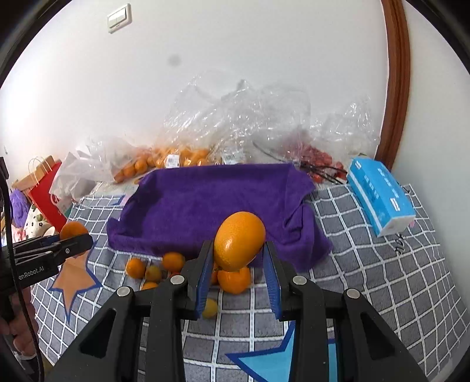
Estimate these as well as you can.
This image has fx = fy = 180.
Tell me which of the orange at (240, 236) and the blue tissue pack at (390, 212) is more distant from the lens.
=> The blue tissue pack is further.
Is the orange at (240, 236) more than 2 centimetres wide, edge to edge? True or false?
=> true
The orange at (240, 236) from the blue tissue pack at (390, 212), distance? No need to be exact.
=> 26 centimetres or so.
